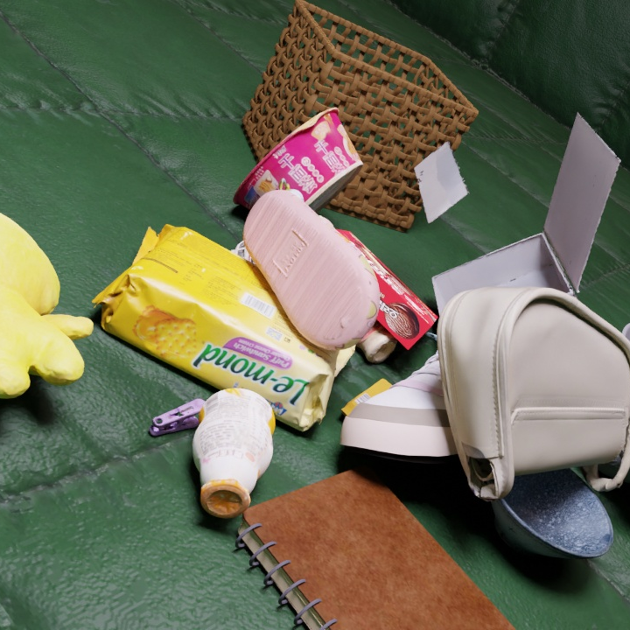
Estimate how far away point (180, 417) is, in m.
0.65
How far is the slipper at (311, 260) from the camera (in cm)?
77.2
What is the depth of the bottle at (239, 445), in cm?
62.4
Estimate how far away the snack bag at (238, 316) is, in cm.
77.2
